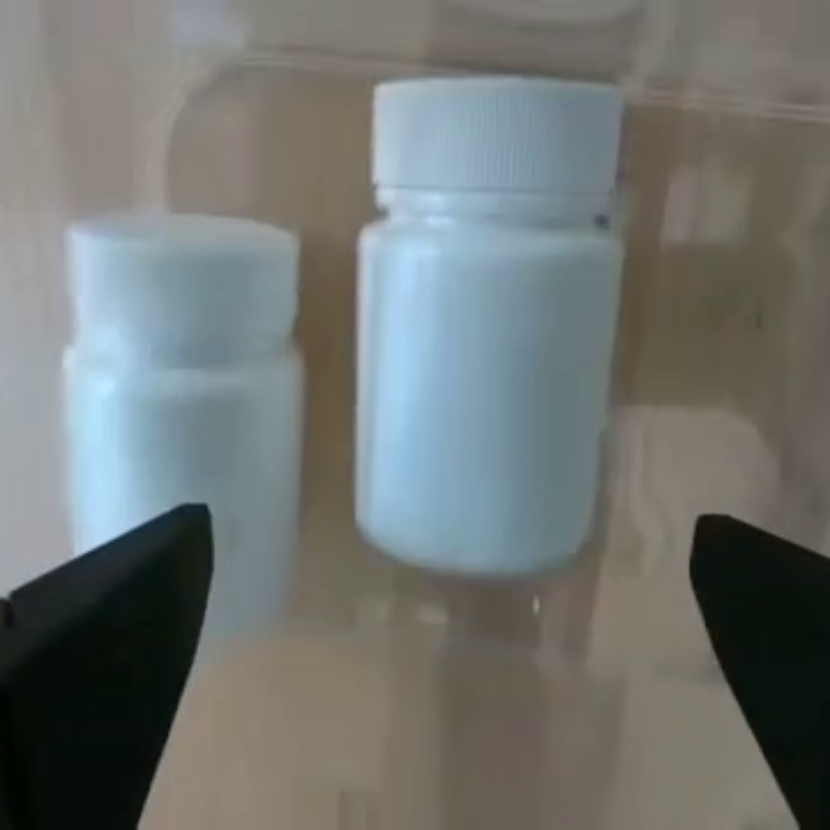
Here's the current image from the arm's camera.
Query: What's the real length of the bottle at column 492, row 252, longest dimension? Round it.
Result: ~7 cm
